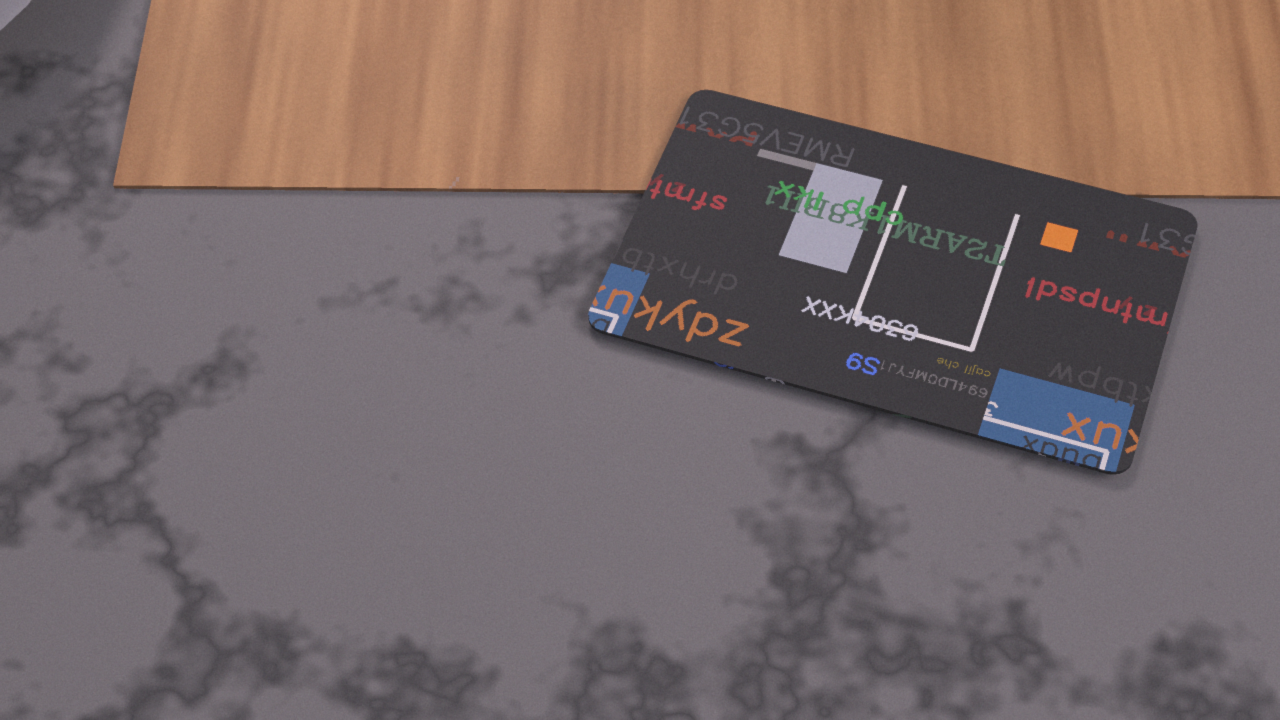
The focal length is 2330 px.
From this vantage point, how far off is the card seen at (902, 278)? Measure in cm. 36.6 centimeters
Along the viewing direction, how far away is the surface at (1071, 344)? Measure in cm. 35.8 centimeters
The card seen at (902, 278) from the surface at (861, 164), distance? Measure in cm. 2.5 centimeters
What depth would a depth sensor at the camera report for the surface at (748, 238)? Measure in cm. 37.1 centimeters
